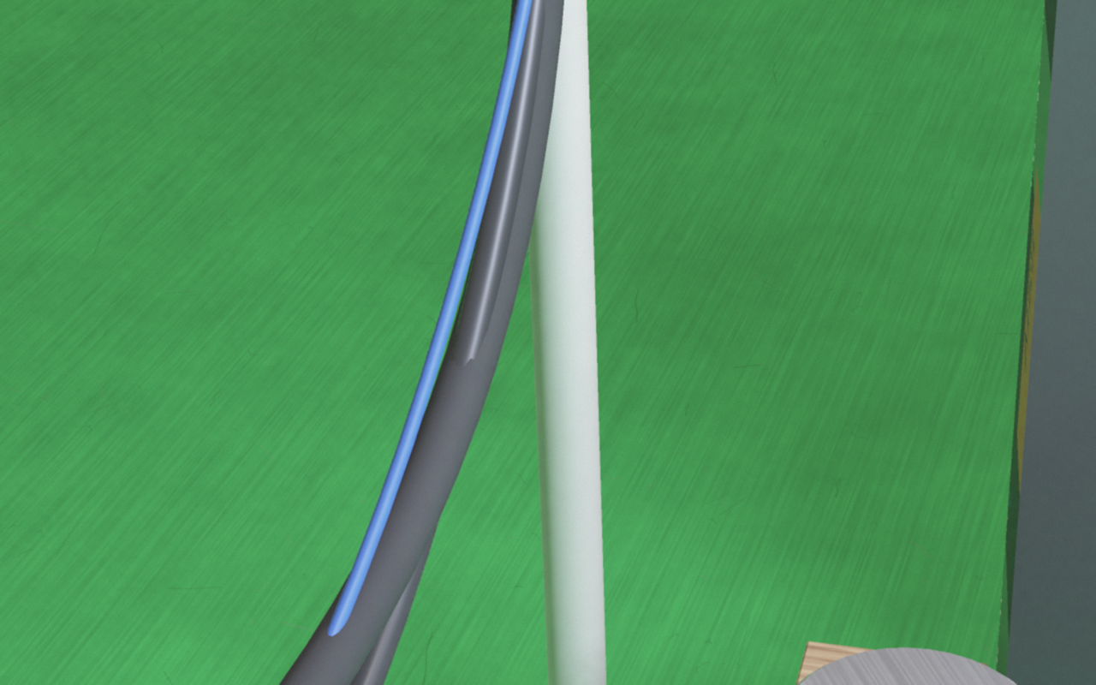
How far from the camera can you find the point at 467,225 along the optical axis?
1.880 feet

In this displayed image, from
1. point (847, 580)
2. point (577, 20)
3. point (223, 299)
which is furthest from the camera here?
point (223, 299)

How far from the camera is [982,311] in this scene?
1026 mm

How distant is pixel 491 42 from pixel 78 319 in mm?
350

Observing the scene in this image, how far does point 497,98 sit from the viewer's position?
0.582 metres

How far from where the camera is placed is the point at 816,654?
0.743 metres

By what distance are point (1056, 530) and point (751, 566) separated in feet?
0.631

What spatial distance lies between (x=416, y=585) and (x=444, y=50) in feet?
2.525

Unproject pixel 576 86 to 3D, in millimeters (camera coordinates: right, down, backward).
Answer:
(7, -66, -610)

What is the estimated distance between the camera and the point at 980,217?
3.620 ft

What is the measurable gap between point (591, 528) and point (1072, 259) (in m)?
0.154

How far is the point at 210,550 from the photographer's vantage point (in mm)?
888

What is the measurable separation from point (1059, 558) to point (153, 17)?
2.627 feet

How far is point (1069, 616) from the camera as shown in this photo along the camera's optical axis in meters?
0.705

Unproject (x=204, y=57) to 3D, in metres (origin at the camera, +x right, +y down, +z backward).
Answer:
(-0.189, -0.156, -1.303)

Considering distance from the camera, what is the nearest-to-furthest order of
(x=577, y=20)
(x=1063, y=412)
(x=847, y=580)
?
(x=577, y=20)
(x=1063, y=412)
(x=847, y=580)

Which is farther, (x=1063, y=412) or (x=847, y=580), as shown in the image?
(x=847, y=580)

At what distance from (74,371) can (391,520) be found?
48.4 centimetres

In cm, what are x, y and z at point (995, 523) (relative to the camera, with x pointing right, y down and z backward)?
(16.7, 6.8, -88.5)

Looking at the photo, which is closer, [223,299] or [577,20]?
[577,20]

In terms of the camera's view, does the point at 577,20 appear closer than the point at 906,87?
Yes

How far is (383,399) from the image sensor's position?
97.9 centimetres

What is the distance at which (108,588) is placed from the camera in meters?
0.869
